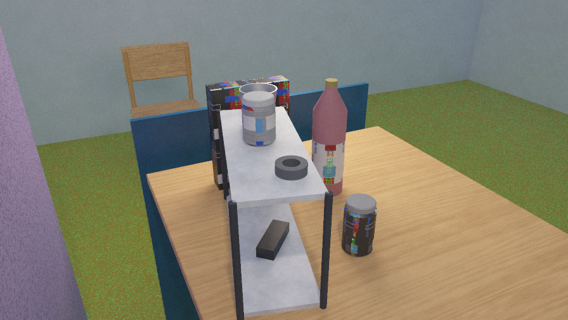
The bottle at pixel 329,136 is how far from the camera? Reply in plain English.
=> 106.6 cm or so.
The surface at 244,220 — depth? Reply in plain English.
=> Its depth is about 103.3 cm.
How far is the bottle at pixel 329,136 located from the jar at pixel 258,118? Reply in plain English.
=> About 30.3 cm, straight-line.
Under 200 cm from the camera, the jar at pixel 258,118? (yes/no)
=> Yes.
